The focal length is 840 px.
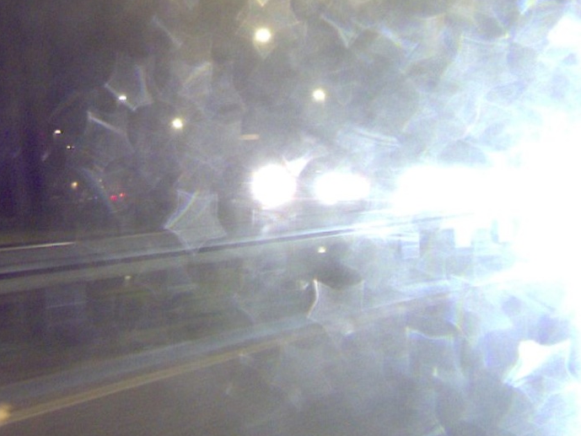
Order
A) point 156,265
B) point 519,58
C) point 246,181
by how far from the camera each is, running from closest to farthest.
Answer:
point 156,265, point 246,181, point 519,58

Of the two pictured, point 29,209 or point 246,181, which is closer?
point 29,209

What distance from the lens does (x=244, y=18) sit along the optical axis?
27.3ft

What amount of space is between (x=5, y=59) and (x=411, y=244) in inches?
468

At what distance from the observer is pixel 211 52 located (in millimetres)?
8788

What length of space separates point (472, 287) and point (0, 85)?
1373 centimetres

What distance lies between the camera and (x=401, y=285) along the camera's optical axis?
29.3 ft

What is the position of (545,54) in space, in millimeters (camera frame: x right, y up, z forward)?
(17246, 11096, 63219)

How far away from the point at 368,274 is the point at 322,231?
0.92 m

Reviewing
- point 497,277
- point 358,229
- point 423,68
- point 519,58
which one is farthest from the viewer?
point 519,58

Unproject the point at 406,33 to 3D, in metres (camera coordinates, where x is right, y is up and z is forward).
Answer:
(3.58, 5.68, 27.78)

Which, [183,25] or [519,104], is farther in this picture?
[519,104]

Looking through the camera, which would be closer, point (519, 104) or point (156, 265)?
point (156, 265)

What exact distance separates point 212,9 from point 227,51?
476 mm

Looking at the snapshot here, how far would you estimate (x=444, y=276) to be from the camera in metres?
9.66

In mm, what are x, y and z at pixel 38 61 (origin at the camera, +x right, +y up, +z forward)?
(-6698, 4032, 21539)

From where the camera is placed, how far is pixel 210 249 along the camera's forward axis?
7122mm

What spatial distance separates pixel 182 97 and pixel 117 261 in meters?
2.87

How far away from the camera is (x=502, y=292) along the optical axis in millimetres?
9376

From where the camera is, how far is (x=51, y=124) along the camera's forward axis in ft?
72.9

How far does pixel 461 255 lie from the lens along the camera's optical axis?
10.6 meters

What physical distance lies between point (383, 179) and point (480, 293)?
2764 centimetres

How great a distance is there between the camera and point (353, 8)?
39.3 feet
